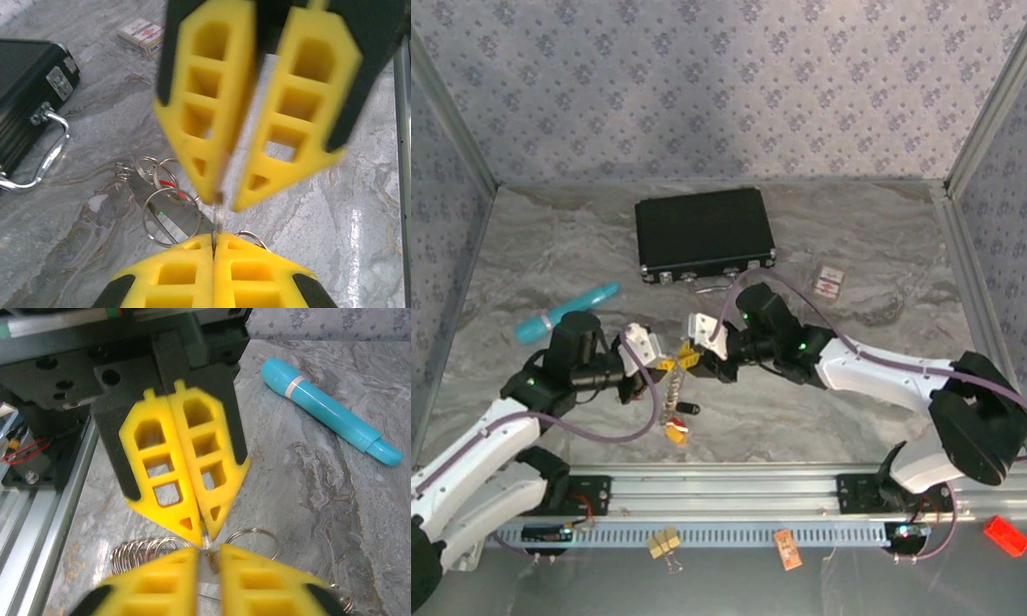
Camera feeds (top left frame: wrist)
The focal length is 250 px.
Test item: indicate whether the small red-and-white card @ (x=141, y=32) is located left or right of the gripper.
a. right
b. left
b. left
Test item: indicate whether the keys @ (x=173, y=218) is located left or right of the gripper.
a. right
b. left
b. left
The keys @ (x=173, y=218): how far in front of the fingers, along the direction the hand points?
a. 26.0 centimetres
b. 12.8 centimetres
b. 12.8 centimetres
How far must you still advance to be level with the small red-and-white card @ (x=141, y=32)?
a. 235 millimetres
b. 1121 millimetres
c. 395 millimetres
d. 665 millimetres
c. 395 millimetres
